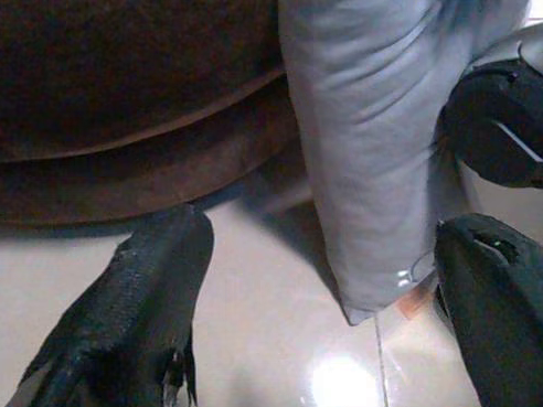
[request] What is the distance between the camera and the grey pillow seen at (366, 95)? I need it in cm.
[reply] About 29.2 centimetres from the camera.
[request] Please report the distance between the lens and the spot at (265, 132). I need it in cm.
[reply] Around 49.0 centimetres.
